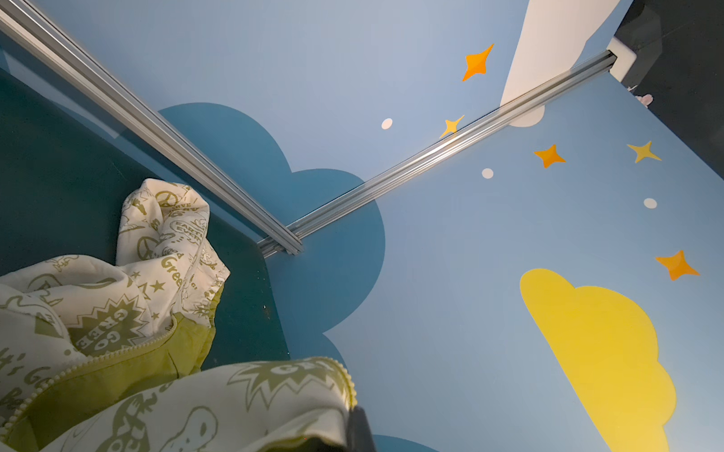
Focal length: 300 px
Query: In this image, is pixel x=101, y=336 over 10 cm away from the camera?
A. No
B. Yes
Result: B
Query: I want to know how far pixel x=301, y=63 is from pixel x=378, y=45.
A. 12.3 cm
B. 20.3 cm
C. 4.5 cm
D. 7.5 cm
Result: A
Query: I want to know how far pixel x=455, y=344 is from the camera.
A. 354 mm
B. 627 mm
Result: B
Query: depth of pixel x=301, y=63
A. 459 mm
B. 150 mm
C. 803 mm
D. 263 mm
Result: A
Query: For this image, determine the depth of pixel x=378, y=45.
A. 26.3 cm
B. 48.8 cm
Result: B
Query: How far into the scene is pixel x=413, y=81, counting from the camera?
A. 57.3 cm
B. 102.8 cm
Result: A
